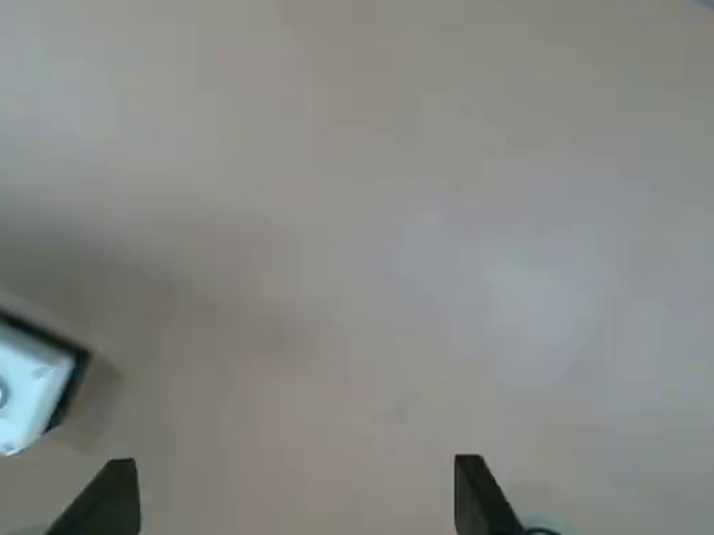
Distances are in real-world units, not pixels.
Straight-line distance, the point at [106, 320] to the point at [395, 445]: 26.0 cm.
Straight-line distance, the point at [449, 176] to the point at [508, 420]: 20.8 cm.
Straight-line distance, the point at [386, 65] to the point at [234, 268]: 20.5 cm.
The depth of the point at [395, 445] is 44.7 cm.
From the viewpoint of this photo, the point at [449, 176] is 44.3 cm away.
